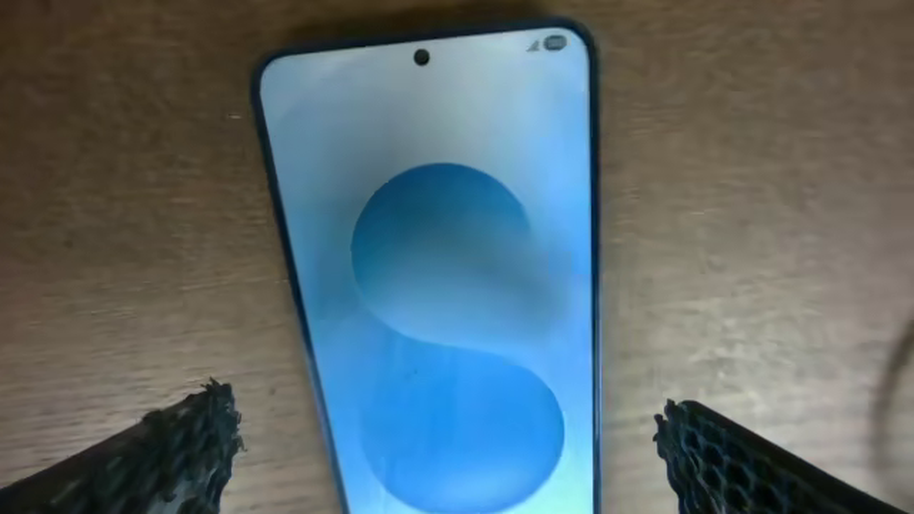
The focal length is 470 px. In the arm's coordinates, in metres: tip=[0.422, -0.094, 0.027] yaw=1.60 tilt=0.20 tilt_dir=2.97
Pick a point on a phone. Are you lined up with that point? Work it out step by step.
Phone: at (434, 257)
Where the gripper would land: (449, 355)
Error right in the picture ≈ -0.003 m
Error up in the picture ≈ 0.027 m
Picture right, in the arm's axes = (cos(yaw), sin(yaw)) = (cos(1.60), sin(1.60)) = (-0.029, 1.000)
Picture up, in the arm's axes = (-sin(yaw), cos(yaw)) = (-1.000, -0.029)
Move = error right × picture right + error up × picture up = -0.003 × (-0.029, 1.000) + 0.027 × (-1.000, -0.029) = (-0.027, -0.004) m
Goal = tip + move = (0.422, -0.094) + (-0.027, -0.004) = (0.395, -0.098) m
Length of the move = √((-0.027)² + (-0.004)²) = 0.027 m
Lined up (within 0.02 m)? 0.027 ≥ 0.02, so no
